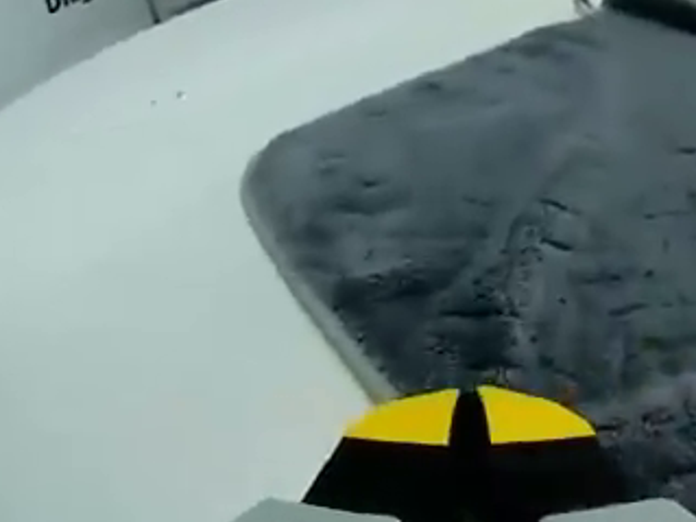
Question: How far apart are the spot at 352,514 and the spot at 448,123 in real space, point to point?
Answer: 0.203 metres.

Question: Find which of the spot at 197,389 and the spot at 132,49 lies farther from the camera.
Answer: The spot at 132,49.

Question: how much farther is the spot at 190,164 compared to the spot at 526,407
Answer: 0.183 metres.

Question: How much distance separates the camera from the spot at 694,442?
Answer: 0.087 metres.

